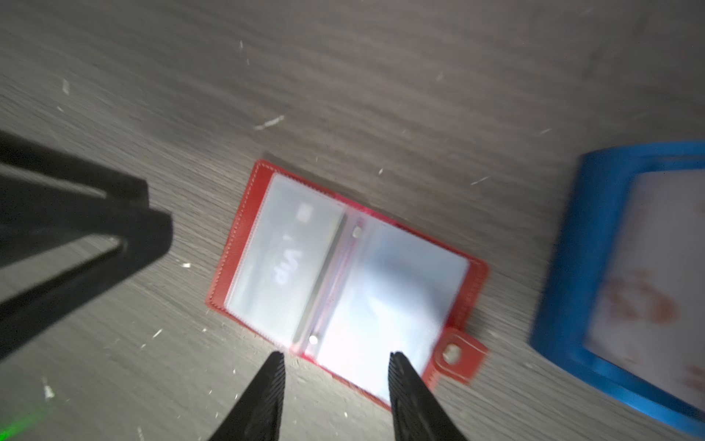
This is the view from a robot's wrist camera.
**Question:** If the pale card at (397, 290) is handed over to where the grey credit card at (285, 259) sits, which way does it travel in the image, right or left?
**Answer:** left

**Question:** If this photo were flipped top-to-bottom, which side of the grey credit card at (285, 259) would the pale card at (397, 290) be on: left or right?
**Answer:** right

